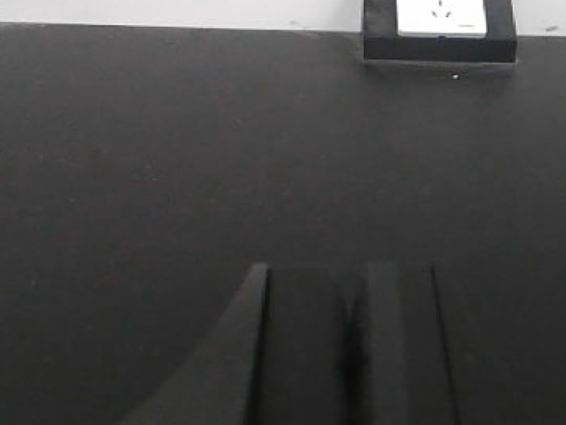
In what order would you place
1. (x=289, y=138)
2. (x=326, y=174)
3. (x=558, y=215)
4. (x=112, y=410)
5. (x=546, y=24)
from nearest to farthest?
(x=112, y=410)
(x=558, y=215)
(x=326, y=174)
(x=289, y=138)
(x=546, y=24)

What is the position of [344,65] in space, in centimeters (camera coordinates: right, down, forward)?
(5.6, -13.7, 70.8)

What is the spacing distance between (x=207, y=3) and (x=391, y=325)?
734mm

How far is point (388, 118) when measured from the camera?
605 mm

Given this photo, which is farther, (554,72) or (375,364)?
(554,72)

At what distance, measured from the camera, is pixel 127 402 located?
349mm

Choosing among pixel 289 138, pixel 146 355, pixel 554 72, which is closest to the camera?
pixel 146 355

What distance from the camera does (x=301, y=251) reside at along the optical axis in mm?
445

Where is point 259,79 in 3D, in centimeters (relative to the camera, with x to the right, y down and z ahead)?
(-2.2, -11.7, 67.5)

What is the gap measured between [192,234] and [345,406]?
1.234 feet

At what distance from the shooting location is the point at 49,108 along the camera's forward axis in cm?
62.1

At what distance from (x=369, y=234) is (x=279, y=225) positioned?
5.4cm

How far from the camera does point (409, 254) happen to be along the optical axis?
44.1cm

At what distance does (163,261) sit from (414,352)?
352mm

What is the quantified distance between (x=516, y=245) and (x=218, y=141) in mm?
231

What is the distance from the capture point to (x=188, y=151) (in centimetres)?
55.6

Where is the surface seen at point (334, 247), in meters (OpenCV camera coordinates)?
(0.030, 0.020, 0.449)

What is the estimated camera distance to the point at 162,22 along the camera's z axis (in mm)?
804

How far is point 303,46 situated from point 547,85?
0.783 ft

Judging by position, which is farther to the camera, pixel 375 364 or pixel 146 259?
pixel 146 259

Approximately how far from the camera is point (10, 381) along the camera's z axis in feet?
1.190

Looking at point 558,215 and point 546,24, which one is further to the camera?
point 546,24

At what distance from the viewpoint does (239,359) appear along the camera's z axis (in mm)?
96
